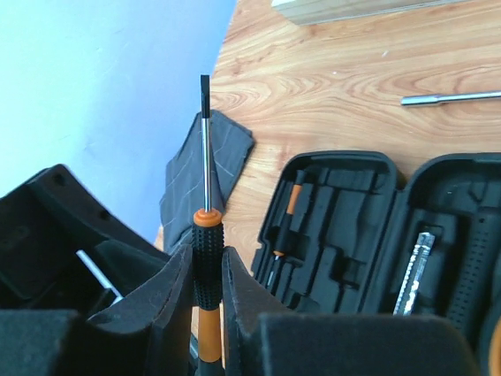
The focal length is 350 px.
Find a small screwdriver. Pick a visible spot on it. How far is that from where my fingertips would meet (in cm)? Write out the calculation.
Where the fingertips would meet: pixel (208, 255), depth: about 14.9 cm
Small screwdriver: pixel (207, 218), depth: about 13.5 cm
Forward = object depth - fingertip depth = 13.5 - 14.9 = -1.4 cm
Right of the fingertips: about 0.0 cm
Down from the fingertips: about -1.6 cm
Distance = sqrt(forward^2 + right^2 + down^2) = sqrt((-1.4)^2 + 0.0^2 + (-1.6)^2) = 2.1 cm
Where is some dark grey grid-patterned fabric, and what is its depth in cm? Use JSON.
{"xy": [232, 141], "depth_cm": 54.0}
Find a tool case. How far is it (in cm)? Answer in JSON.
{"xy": [359, 220], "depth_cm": 30.5}
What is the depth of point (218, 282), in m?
0.15
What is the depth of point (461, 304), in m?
0.22
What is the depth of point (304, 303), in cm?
33.5
